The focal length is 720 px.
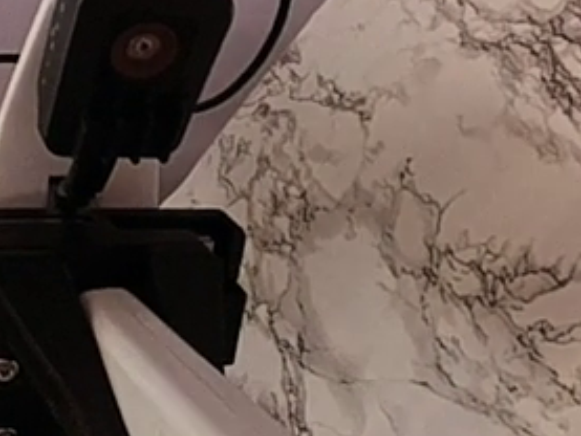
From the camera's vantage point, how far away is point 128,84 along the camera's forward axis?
15.7 cm

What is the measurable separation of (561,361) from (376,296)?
12.4 centimetres

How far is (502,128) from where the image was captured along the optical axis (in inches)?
14.53

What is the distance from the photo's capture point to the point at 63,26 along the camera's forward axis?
147 mm

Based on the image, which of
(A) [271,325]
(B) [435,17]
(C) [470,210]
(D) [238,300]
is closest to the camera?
(D) [238,300]

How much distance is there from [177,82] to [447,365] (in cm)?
21.1

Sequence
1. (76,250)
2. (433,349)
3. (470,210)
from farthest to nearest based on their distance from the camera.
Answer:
(470,210) → (433,349) → (76,250)

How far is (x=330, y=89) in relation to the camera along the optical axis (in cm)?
52.6

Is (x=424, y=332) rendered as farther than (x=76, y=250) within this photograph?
Yes

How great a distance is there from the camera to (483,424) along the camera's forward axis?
0.946 ft

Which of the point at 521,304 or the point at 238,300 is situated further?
the point at 521,304

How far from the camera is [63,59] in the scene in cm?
14.6

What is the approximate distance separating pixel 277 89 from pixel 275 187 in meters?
0.116

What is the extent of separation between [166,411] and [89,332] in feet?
0.133

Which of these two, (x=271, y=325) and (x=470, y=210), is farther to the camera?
(x=271, y=325)

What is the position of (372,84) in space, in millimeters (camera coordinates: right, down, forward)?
(55, -91, 487)

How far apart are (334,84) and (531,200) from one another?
0.755ft

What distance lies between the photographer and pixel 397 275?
37.6 cm

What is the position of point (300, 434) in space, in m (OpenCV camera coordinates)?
(0.004, 0.114, 0.371)

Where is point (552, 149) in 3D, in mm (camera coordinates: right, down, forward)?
(126, -34, 333)

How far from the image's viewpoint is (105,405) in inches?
5.63

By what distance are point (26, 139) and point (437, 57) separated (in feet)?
1.052

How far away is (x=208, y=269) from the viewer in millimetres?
189
